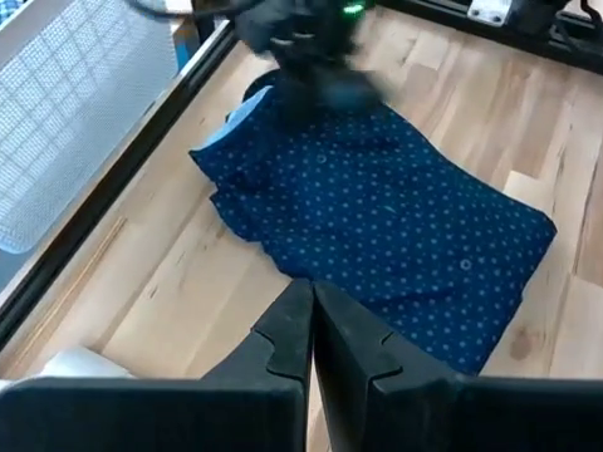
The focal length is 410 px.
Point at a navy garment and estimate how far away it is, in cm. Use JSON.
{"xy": [368, 215], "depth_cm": 45.1}
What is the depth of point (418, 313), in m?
0.412
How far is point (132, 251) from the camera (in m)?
0.462
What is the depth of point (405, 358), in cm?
6.4
